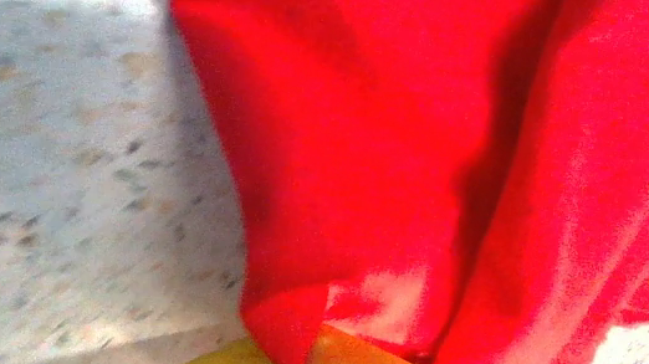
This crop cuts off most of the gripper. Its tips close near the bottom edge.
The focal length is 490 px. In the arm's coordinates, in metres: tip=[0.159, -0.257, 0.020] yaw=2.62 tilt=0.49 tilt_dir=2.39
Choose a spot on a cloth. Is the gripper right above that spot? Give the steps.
Cloth: pixel (440, 63)
Where the gripper would land: (279, 325)
Error right in the image ≈ 0.028 m
Error up in the image ≈ 0.052 m
Image right, in the arm's axes = (cos(yaw), sin(yaw)) = (cos(2.62), sin(2.62)) = (-0.867, 0.498)
Image up, in the arm's axes = (-sin(yaw), cos(yaw)) = (-0.498, -0.867)
Move = error right × image right + error up × image up = 0.028 × (-0.867, 0.498) + 0.052 × (-0.498, -0.867) = (-0.050, -0.031) m
New position = tip + move = (0.159, -0.257) + (-0.050, -0.031) = (0.109, -0.288) m
Length of the move = √((-0.050)² + (-0.031)²) = 0.059 m
Lined up (within 0.02 m)? 0.059 ≥ 0.02, so no
